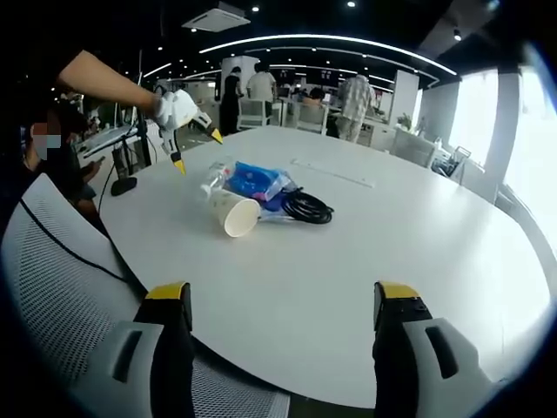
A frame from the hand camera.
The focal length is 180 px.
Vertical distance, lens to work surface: 234 millimeters.
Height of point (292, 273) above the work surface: 0 millimeters.
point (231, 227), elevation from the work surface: 23 millimeters.
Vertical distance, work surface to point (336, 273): 0 millimeters.
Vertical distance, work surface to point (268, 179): 46 millimeters.
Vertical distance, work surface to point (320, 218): 16 millimeters.
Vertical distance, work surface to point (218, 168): 48 millimeters.
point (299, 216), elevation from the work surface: 17 millimeters.
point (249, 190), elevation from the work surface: 22 millimeters.
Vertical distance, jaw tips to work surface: 117 millimeters.
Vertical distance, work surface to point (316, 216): 19 millimeters.
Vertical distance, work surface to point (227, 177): 31 millimeters.
